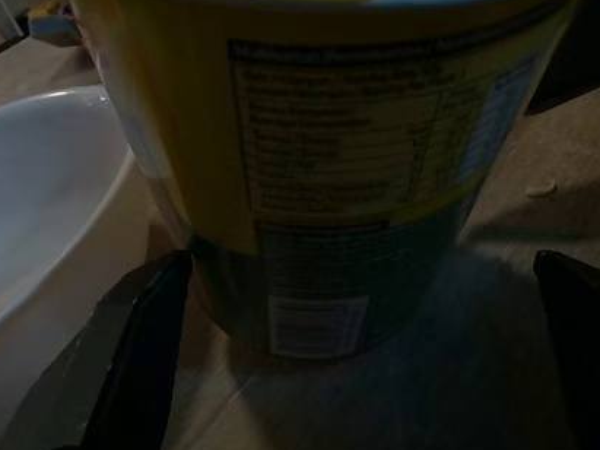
So how far is the surface at (x=330, y=138) from the surface at (x=412, y=382)? Use cm. Roughly is fine. Use a full sentence.
Answer:
The distance from the surface at (x=330, y=138) to the surface at (x=412, y=382) is 8 centimeters.
For my depth test, please say which of the surface at (x=361, y=424) and the surface at (x=510, y=218) is the farther object. Use a full sentence.
Answer:
Comparing the surface at (x=361, y=424) with the surface at (x=510, y=218), the object at greater depth is the surface at (x=510, y=218).
I want the depth gap: how far behind the surface at (x=330, y=138) is the surface at (x=584, y=209)? Use cm. Roughly is fine. Use a full sentence.
Answer:
In this image, the surface at (x=584, y=209) is behind the surface at (x=330, y=138) by roughly 9 centimeters.
Distance of the surface at (x=245, y=292) from the lens? Use cm. Roughly is fine. Use a full sentence.
Answer:
The surface at (x=245, y=292) lies at roughly 11 centimeters from the camera.
For this photo, is the surface at (x=473, y=126) or the surface at (x=412, y=382) closer to the camera? Use a full sentence.
Answer:
In the comparison between the surface at (x=473, y=126) and the surface at (x=412, y=382), the closer to the camera is the surface at (x=473, y=126).
dist the surface at (x=510, y=218) to the surface at (x=473, y=126)? Use cm. Roughly is fine. Use a full sentence.
Answer:
The estimated distance from the surface at (x=473, y=126) to the surface at (x=510, y=218) is 10 centimeters.
